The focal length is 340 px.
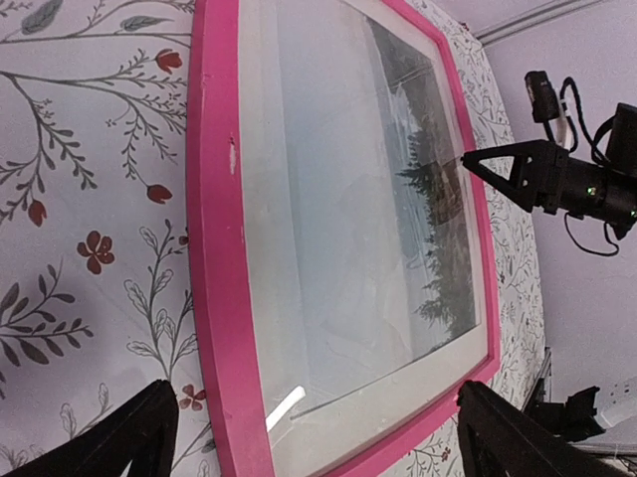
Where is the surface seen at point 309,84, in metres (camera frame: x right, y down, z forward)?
(-0.004, -0.100, 0.213)

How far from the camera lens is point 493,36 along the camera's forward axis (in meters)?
0.600

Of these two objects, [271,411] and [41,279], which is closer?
[41,279]

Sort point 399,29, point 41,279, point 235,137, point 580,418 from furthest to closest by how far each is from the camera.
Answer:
point 580,418, point 399,29, point 235,137, point 41,279

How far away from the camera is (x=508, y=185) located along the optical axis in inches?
10.79

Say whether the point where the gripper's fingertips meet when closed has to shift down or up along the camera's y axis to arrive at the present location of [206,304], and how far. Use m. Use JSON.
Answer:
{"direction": "up", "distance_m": 0.021}

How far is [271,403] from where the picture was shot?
15.9 centimetres

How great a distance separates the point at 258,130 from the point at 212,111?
3.2 centimetres

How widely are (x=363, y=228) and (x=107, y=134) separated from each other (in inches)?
6.47

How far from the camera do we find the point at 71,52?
11.7 centimetres

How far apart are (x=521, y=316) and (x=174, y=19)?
22.75 inches

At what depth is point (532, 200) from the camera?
258 mm

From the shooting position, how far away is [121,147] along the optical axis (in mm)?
134

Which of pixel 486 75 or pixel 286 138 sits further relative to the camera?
pixel 486 75

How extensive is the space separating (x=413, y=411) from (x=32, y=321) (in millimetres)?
260

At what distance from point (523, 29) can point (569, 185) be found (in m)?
0.540

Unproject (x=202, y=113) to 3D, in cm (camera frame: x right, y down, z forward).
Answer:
(-5.5, -5.8, 15.2)

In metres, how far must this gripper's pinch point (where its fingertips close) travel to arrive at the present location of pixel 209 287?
0.074

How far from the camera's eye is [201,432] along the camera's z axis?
137mm

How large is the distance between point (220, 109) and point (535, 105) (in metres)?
0.304

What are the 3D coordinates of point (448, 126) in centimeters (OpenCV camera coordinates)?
(15.3, -12.4, 35.8)

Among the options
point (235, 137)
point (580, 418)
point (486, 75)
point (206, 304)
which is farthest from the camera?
point (486, 75)

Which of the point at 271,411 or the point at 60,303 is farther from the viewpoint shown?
the point at 271,411

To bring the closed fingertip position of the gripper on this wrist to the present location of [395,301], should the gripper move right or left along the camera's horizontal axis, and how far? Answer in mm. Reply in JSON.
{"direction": "right", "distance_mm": 58}

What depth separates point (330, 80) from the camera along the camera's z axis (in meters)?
0.229

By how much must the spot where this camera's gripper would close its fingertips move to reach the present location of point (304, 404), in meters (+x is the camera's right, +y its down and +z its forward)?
(-0.007, 0.044, 0.079)

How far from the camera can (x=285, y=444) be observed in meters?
0.159
